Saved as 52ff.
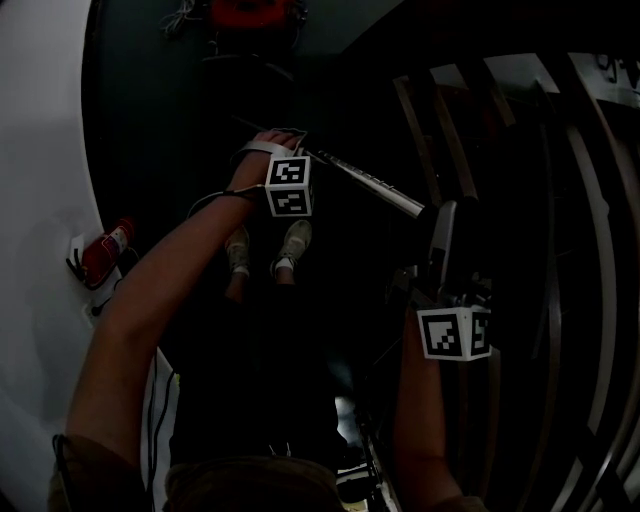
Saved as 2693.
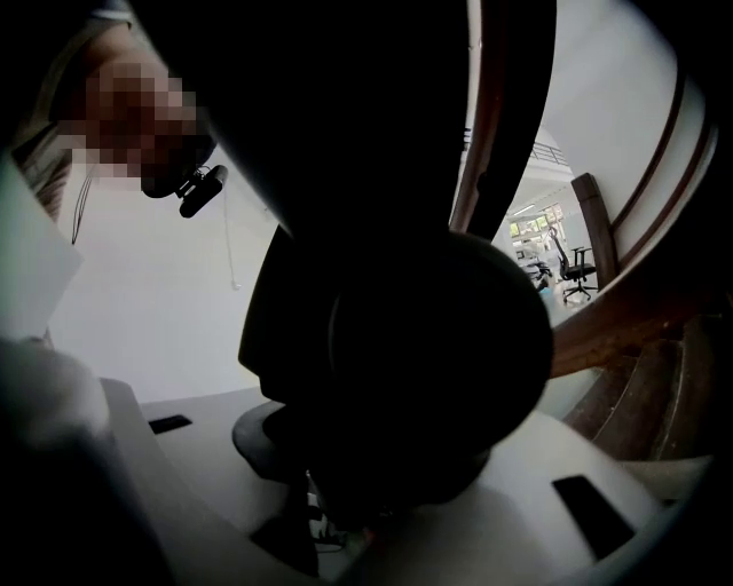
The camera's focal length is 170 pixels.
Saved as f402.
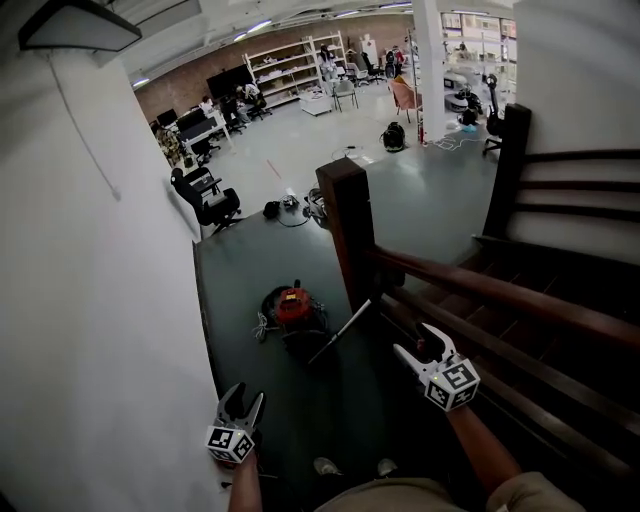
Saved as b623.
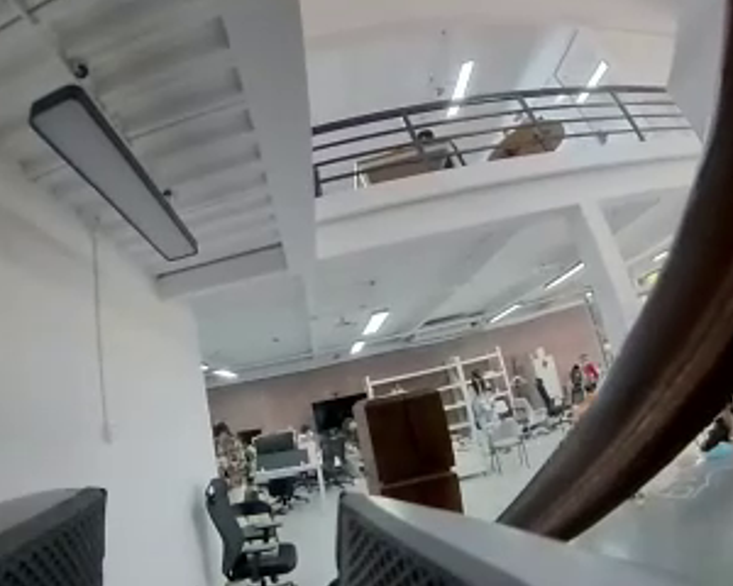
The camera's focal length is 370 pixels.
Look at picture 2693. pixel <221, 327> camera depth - 1.11 metres.
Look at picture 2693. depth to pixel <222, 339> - 1.09 metres.
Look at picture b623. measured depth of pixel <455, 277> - 4.74 metres.
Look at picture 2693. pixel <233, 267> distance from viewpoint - 1.44 metres.
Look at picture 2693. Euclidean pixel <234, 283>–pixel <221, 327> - 0.49 metres.
